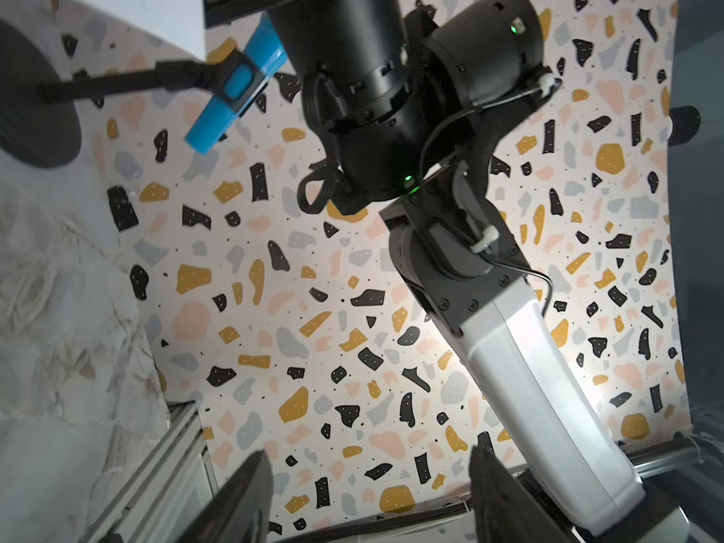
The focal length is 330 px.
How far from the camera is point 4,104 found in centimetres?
26.6

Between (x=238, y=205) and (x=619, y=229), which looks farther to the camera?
(x=619, y=229)

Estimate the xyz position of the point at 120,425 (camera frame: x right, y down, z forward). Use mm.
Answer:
(-252, 151, 341)

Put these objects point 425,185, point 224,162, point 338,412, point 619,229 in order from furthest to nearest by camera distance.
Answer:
point 619,229, point 338,412, point 224,162, point 425,185

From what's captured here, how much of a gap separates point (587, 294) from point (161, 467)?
72.7 cm

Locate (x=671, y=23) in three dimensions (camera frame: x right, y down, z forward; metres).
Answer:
(0.539, -0.402, 0.564)

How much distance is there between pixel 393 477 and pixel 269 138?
576 millimetres

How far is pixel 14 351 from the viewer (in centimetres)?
24.8

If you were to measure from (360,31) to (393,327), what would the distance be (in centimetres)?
45.8

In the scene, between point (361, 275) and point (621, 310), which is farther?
point (621, 310)

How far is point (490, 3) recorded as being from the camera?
176 millimetres

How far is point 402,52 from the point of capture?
155 millimetres

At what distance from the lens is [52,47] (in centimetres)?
34.9

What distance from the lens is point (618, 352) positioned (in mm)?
628

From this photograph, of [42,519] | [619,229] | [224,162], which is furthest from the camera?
[619,229]

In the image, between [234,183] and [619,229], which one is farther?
[619,229]

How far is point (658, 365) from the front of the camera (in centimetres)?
64.9

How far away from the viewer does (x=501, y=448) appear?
2.008 feet

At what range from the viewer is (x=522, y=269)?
181mm

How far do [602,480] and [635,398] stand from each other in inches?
24.01

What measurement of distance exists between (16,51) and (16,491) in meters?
0.32

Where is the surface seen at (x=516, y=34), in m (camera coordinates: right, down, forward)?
(0.081, -0.116, 0.173)

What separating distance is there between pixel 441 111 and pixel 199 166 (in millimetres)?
404
